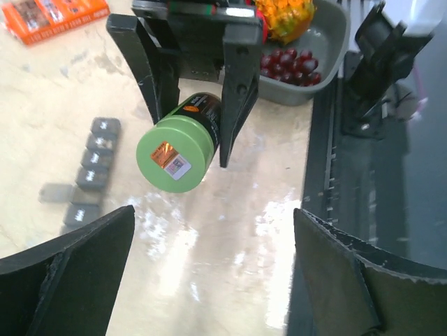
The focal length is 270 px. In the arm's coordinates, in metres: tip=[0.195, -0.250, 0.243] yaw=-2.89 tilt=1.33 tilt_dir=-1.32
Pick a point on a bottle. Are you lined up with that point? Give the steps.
Bottle: at (178, 147)
Where the gripper would land if lowered straight down: (221, 273)
Error right in the picture: about -0.024 m
Error up in the picture: about 0.048 m
Picture right, in the arm's axes = (cos(yaw), sin(yaw)) = (cos(-2.89), sin(-2.89)) = (-0.969, -0.249)
Picture up, in the arm's axes = (-sin(yaw), cos(yaw)) = (0.249, -0.969)
Move = error right * picture right + error up * picture up = -0.024 * (-0.969, -0.249) + 0.048 * (0.249, -0.969) = (0.035, -0.041) m
Goal = tip + move = (0.195, -0.250) + (0.035, -0.041) = (0.230, -0.291) m
Distance to move = sqrt(0.035^2 + (-0.041)^2) = 0.054 m
Lined up (within 0.02 m)? 0.054 >= 0.02, so no
